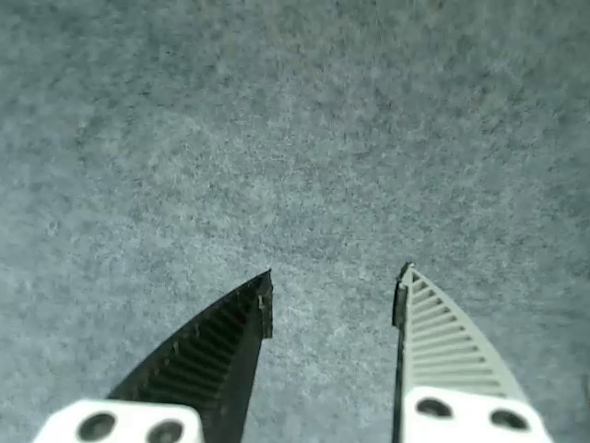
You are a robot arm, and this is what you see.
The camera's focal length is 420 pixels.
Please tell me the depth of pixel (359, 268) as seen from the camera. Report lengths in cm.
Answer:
20.2 centimetres
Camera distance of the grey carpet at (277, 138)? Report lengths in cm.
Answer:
19.7 centimetres
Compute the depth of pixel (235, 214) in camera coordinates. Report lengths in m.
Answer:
0.203 metres
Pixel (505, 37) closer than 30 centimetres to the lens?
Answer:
yes
